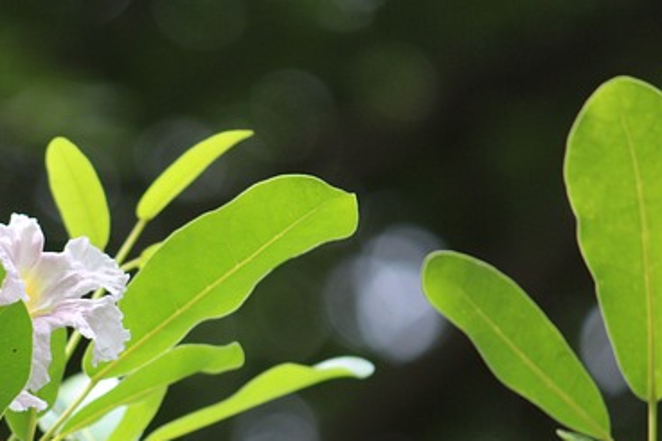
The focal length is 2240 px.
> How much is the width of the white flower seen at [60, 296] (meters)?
Around 0.058 m
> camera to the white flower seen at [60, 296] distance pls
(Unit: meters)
Around 0.812 m
